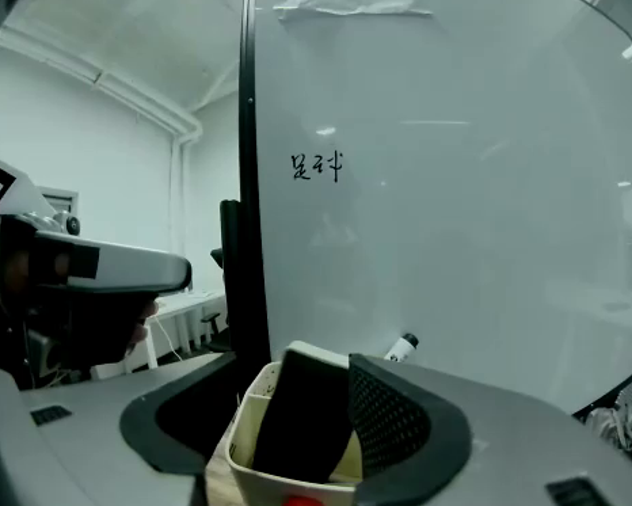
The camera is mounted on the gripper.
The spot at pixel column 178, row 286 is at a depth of 11 centimetres.
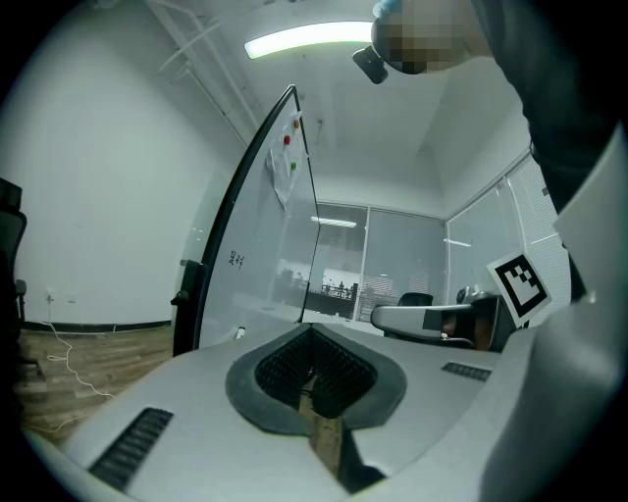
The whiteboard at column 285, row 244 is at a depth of 54 centimetres.
